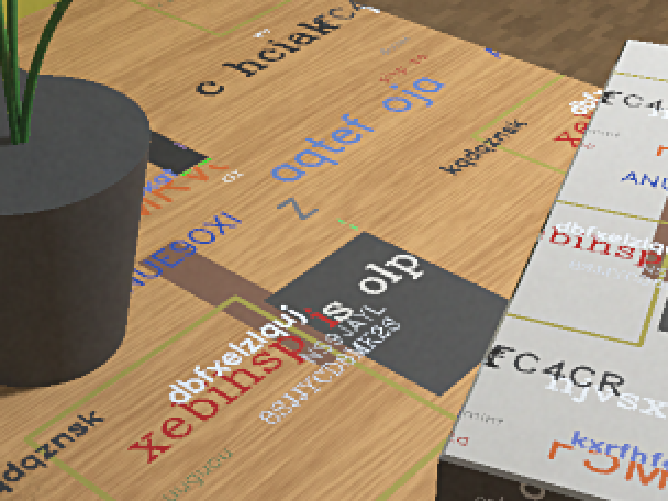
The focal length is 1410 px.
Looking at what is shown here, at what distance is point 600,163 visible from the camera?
31.2 centimetres

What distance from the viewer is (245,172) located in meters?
0.707

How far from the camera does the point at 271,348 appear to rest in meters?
0.597

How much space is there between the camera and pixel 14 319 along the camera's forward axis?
0.543 meters

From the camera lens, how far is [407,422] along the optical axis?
562 millimetres

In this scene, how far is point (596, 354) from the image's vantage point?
10.24 inches

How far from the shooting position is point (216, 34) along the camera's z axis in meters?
0.831

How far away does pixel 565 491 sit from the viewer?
233 mm

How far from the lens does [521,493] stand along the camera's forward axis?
236 mm
